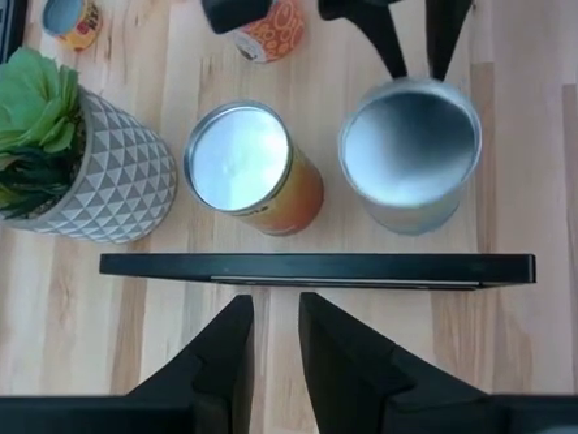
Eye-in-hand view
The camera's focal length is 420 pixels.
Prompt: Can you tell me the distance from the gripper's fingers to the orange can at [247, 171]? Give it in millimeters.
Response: About 148 millimeters straight-line.

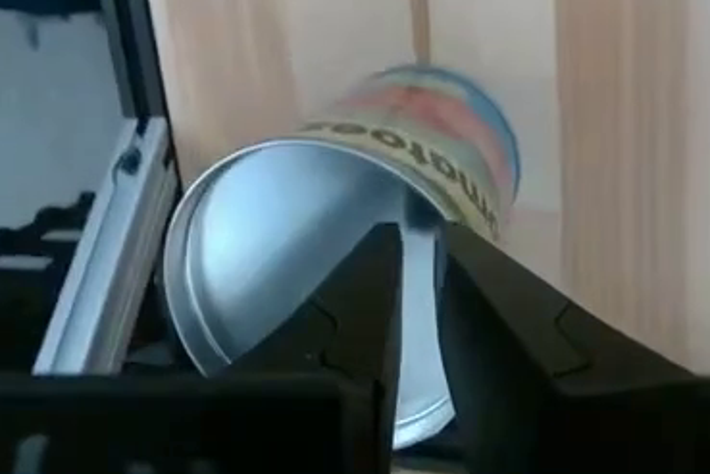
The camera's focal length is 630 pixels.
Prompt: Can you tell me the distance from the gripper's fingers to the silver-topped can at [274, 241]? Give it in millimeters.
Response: About 41 millimeters straight-line.

